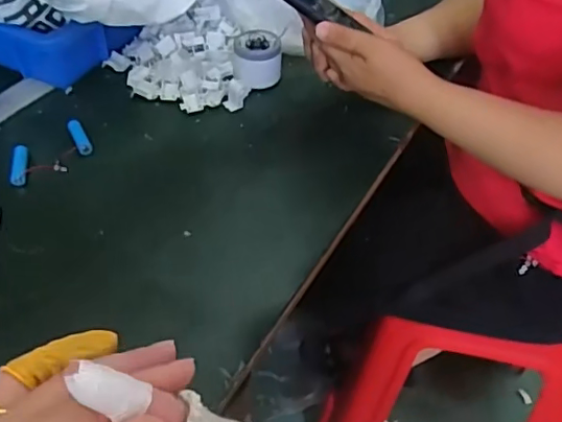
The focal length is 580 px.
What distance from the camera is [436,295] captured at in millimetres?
668

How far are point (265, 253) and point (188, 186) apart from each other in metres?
0.121

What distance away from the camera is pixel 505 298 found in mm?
638

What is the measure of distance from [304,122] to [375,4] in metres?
0.243

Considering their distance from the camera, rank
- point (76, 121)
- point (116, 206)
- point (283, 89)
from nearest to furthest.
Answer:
point (116, 206) → point (76, 121) → point (283, 89)

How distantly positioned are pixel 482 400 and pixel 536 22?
34.90 inches

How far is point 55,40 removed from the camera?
65.2 cm

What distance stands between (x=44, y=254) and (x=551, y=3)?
498 millimetres

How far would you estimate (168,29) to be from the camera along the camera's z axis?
74.5 cm

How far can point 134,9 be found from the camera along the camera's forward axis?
0.650 metres

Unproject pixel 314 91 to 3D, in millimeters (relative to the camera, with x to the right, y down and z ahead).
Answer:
(42, -148, 718)

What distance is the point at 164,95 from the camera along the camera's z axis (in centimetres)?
68.2

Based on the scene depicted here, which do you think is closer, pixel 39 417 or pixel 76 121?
pixel 39 417

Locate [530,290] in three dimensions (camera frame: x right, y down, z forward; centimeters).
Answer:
(27.2, 8.7, 63.3)

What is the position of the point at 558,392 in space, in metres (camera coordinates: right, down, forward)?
(0.385, 0.252, 0.807)

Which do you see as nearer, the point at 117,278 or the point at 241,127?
the point at 117,278

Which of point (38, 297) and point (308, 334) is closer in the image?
point (38, 297)

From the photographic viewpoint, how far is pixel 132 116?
0.659 metres

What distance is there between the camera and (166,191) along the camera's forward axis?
58.6 cm

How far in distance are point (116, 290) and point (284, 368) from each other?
2.358 ft

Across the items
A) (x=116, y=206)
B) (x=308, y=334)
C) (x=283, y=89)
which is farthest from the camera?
(x=308, y=334)

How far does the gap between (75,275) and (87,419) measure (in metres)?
0.292

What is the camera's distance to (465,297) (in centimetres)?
63.8
